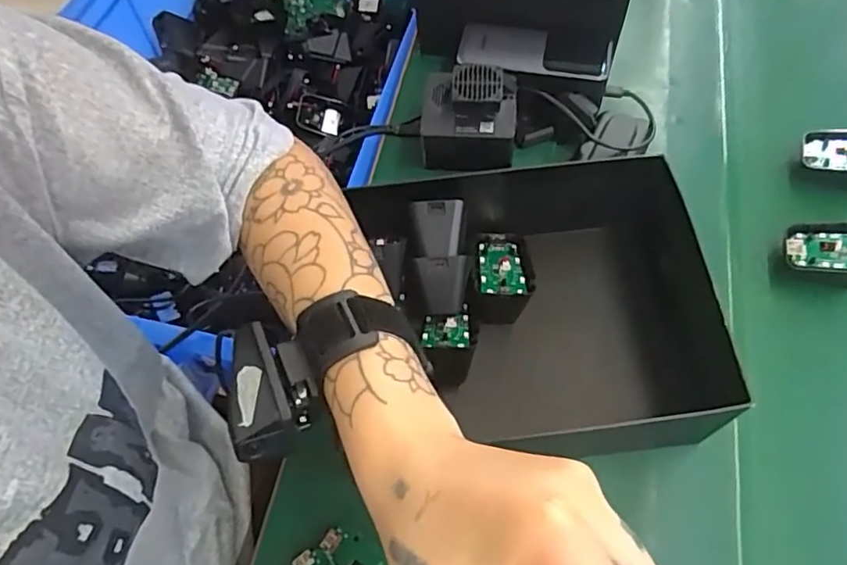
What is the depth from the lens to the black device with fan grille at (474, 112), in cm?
49.1
